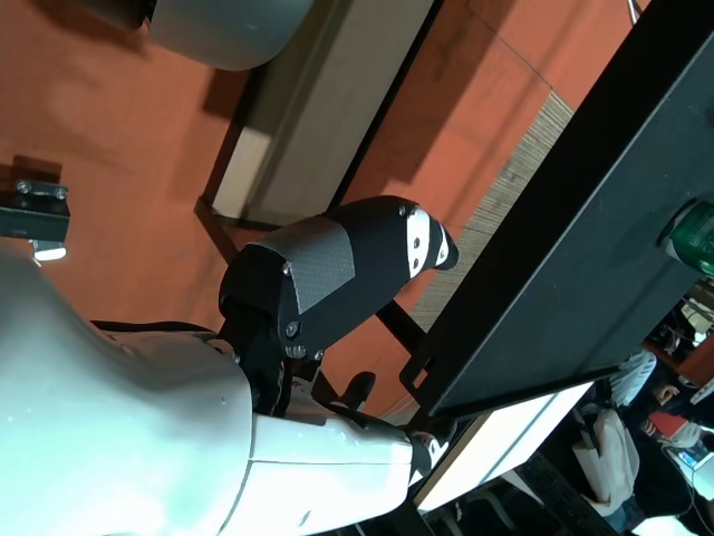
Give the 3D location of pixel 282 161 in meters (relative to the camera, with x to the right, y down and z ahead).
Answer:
(-0.063, -0.090, 0.359)

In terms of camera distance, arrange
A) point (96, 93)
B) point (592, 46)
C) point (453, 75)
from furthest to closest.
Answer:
point (592, 46), point (453, 75), point (96, 93)

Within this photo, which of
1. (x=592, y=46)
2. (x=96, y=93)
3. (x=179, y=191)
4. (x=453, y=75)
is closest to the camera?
(x=96, y=93)

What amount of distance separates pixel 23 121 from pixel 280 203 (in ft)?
0.61

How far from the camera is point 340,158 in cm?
39.4

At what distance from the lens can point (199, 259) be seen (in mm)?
374

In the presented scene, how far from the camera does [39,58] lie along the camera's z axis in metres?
0.23

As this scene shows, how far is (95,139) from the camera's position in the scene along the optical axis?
272 millimetres

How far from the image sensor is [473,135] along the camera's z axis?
482mm

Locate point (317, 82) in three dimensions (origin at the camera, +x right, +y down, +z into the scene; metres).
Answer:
(-0.033, -0.143, 0.333)

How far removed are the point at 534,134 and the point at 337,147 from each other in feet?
0.95

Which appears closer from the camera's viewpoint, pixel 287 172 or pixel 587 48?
pixel 287 172

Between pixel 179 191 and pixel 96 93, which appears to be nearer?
pixel 96 93

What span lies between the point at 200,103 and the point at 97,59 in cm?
6.3

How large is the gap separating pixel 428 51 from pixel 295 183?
0.541ft

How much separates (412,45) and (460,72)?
7.0cm

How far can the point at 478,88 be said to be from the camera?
1.453 ft

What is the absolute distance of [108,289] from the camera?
1.122 ft

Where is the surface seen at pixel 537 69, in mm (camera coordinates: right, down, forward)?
(192, -219, 474)

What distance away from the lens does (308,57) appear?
1.041 ft

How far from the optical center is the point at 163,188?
12.49 inches

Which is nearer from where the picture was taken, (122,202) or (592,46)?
(122,202)

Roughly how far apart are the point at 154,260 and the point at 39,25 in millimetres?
172
